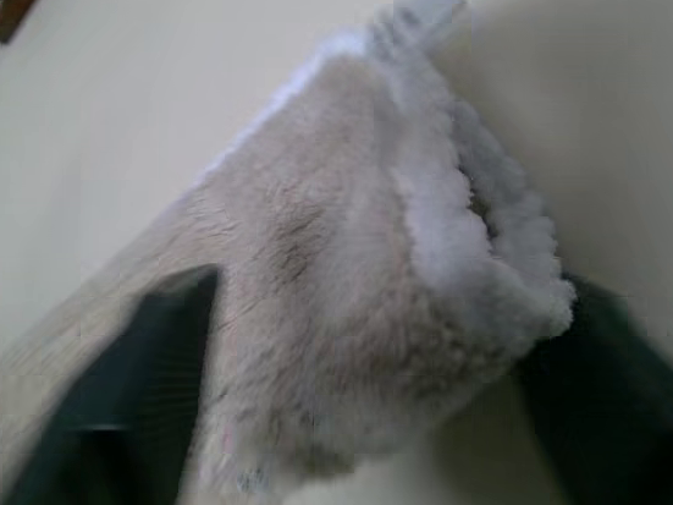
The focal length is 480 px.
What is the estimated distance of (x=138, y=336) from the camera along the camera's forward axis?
70 millimetres

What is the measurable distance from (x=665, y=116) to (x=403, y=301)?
2.50 inches

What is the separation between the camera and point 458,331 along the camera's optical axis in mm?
67

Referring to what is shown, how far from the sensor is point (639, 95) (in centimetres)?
9.4

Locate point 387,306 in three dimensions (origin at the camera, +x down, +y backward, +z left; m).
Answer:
(0.008, -0.073, -0.008)

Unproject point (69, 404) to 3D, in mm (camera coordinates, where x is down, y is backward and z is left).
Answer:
(20, -62, 36)

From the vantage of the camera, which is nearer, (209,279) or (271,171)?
(209,279)

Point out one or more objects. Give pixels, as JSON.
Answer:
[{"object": "towel", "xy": [352, 274]}]

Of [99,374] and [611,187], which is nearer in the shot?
[99,374]

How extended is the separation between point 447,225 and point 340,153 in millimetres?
44

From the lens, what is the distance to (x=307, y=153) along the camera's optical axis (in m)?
0.116

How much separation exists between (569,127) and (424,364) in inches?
2.37

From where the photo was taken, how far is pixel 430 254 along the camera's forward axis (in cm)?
6.8

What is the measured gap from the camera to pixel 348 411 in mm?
79

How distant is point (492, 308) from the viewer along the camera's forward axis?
0.218ft

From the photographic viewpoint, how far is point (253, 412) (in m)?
0.099

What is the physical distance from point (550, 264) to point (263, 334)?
0.199 feet

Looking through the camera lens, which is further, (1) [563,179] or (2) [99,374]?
(1) [563,179]
